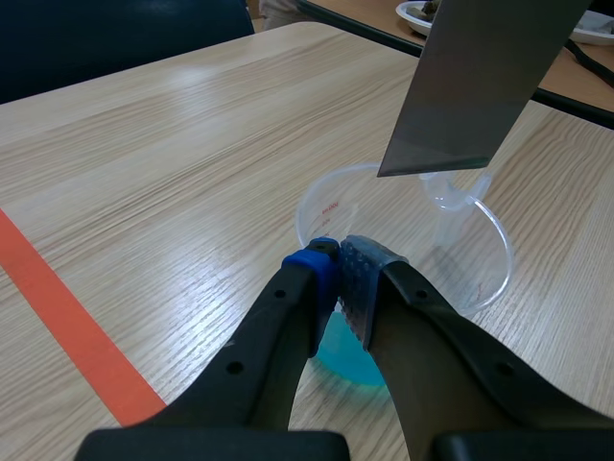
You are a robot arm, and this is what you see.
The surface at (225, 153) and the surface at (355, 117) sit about 0.151 meters from each other.
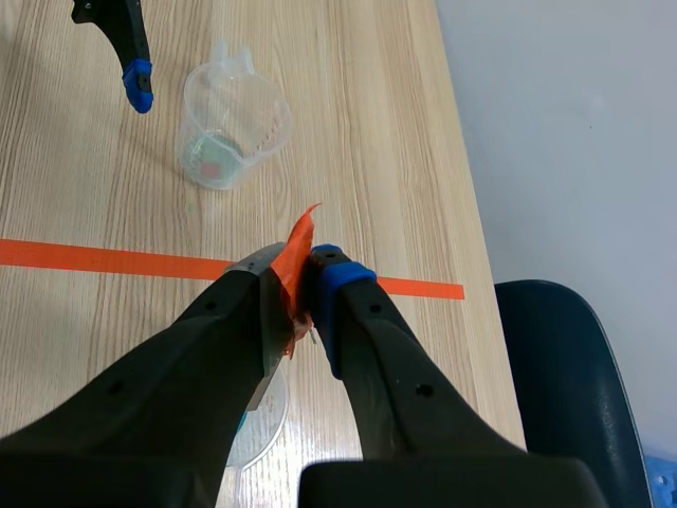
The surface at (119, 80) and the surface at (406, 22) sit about 0.481 meters from each other.
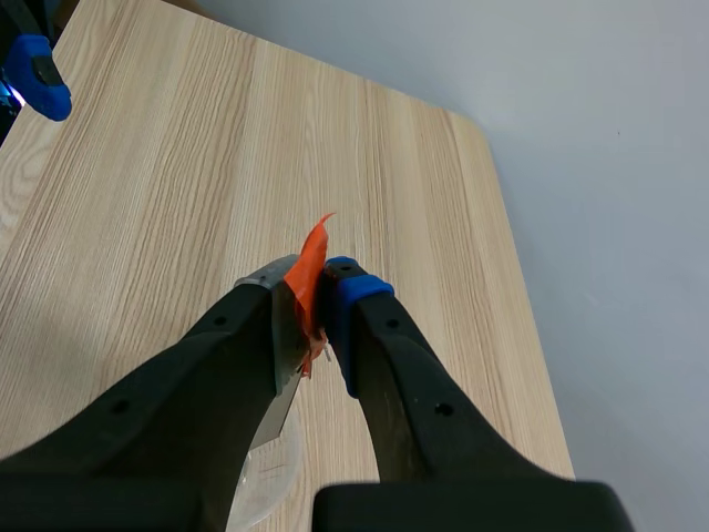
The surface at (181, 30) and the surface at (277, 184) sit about 0.257 meters from each other.
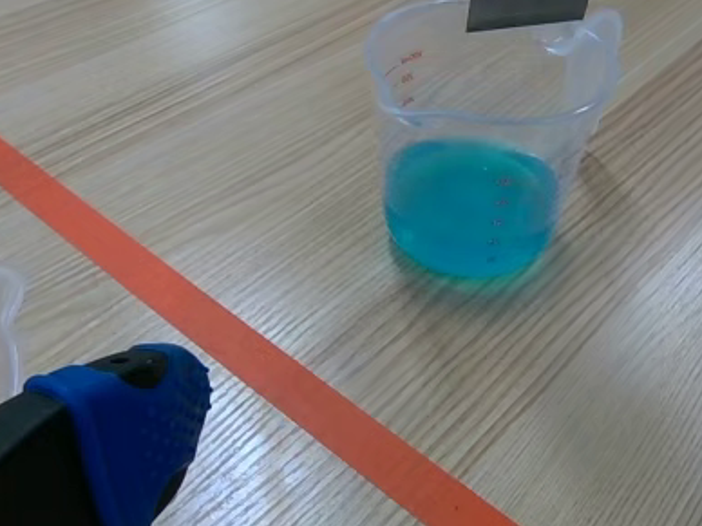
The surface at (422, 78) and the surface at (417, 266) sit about 0.081 meters from each other.
